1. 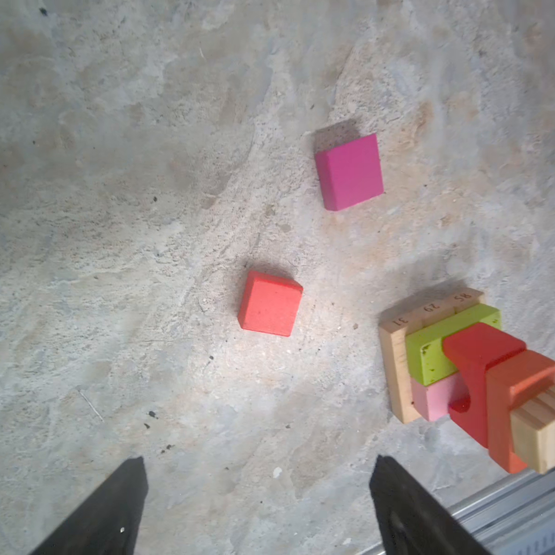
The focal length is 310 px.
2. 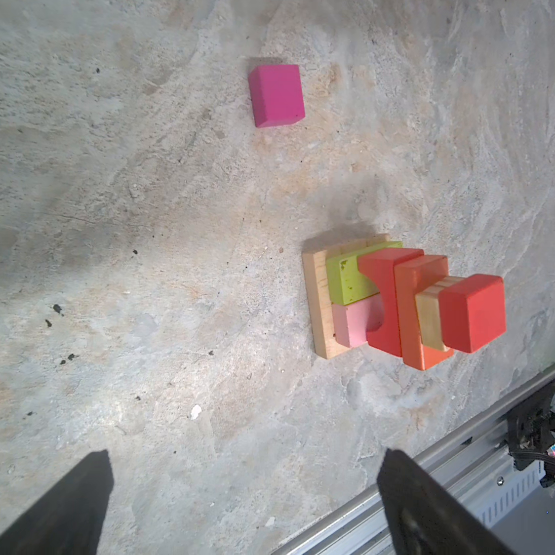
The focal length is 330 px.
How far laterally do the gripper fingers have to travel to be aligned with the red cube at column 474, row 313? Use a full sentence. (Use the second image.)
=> Taken left-right from the claw, the red cube at column 474, row 313 is located 11.5 cm to the right.
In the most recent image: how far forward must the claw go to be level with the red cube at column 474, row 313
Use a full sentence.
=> Along the gripper's pointing direction, the red cube at column 474, row 313 lies ahead of the fingertips by 7.6 cm.
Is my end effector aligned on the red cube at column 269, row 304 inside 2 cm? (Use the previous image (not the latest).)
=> Yes.
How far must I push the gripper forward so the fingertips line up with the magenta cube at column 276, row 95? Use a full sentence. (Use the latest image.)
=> The magenta cube at column 276, row 95 lies ahead of the gripper tips, along the gripper axis, by 16.9 cm.
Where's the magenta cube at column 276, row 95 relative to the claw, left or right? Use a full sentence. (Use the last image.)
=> The side of the gripper that the magenta cube at column 276, row 95 is on is the right.
